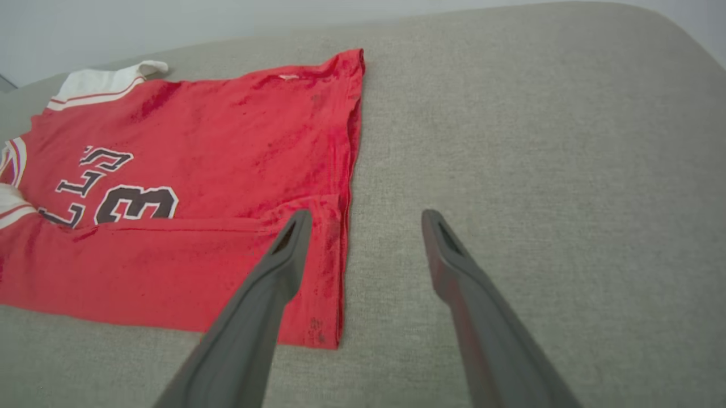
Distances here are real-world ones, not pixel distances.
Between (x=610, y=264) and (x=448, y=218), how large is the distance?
9.8 cm

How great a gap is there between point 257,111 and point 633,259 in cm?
31.1

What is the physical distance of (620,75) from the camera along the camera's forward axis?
0.236 metres

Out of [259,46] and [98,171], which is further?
[259,46]

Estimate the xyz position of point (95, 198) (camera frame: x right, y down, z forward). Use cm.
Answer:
(-24.1, -0.3, 24.2)

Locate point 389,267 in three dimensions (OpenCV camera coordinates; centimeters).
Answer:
(1.8, 4.2, 17.6)

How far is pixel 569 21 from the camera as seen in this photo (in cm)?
29.5

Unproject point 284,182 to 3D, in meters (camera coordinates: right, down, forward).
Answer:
(-0.060, -0.015, 0.215)

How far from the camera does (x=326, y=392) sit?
15.2 cm

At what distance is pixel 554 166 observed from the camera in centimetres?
19.4

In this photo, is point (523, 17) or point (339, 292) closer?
point (339, 292)

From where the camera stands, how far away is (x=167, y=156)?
0.254 meters

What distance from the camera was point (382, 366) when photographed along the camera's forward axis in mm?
154

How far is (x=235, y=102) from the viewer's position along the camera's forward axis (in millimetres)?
278

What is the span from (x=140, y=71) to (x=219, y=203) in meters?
0.267

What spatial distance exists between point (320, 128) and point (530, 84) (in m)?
0.189

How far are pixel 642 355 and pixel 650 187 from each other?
0.111m

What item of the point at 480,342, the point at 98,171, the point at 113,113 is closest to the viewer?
the point at 480,342

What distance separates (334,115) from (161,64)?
28.3 cm

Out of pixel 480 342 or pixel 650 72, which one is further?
pixel 650 72

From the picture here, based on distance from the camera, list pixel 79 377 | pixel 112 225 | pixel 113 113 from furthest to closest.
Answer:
pixel 113 113, pixel 112 225, pixel 79 377

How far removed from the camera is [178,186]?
0.232 meters

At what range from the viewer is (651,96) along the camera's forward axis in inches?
8.62
